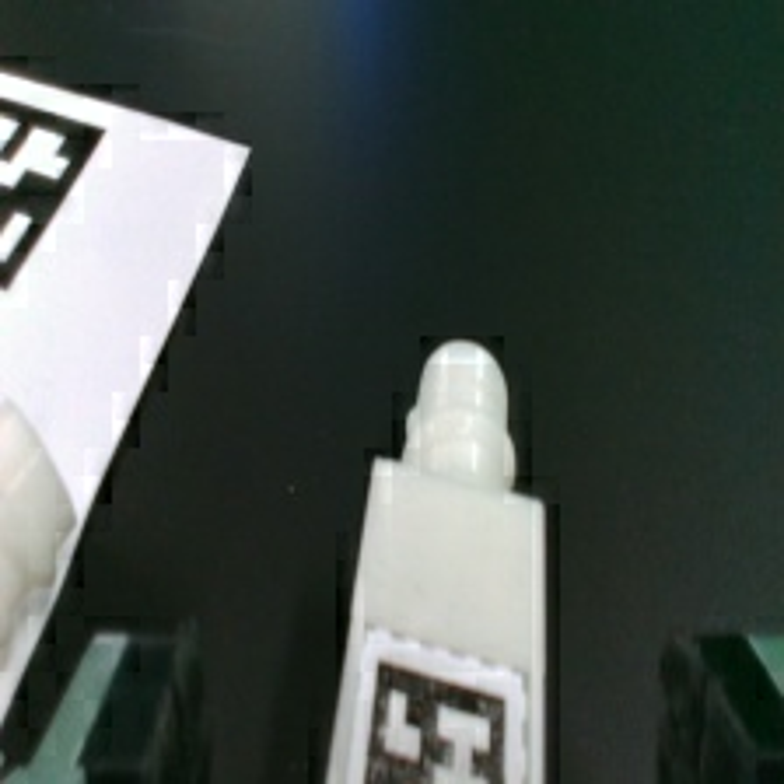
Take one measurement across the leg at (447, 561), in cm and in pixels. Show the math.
Physical span: about 3.0 cm
Edges: (358, 561), (544, 561)
Apparent span = 544 - 358 = 186 px
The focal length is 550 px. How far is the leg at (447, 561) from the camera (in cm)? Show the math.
Distance = focal length * physical span / apparent span = 550 * 3.0 / 186 = 8.9 cm
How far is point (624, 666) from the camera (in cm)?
11.6
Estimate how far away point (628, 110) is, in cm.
20.1
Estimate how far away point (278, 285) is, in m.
0.16
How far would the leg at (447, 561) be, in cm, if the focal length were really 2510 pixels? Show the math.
Distance = focal length * physical span / apparent span = 2510 * 3.0 / 186 = 40.5 cm
